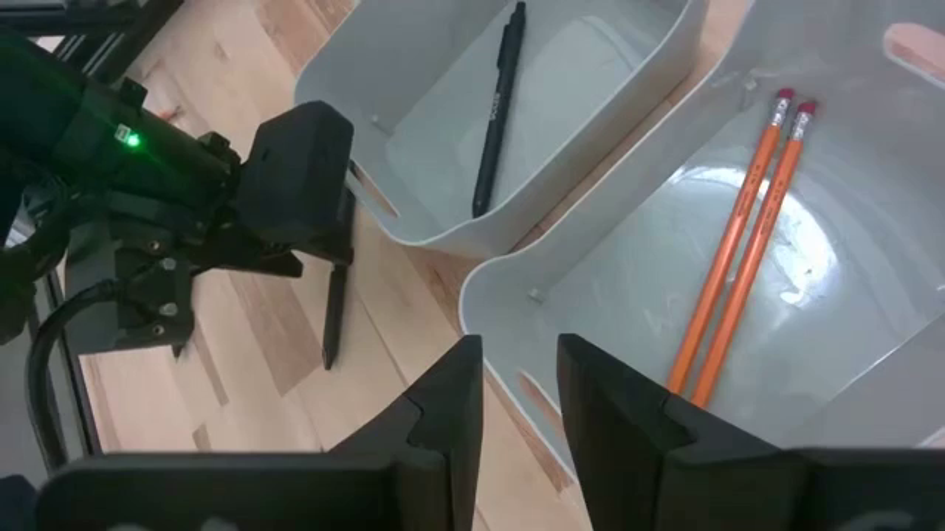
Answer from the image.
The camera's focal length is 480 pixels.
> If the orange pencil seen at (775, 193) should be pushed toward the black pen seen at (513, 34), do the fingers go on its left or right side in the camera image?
Right
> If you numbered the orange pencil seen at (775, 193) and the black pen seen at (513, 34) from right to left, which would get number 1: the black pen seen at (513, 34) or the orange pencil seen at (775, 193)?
The orange pencil
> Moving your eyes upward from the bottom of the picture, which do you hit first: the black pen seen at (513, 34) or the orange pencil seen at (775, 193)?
The orange pencil
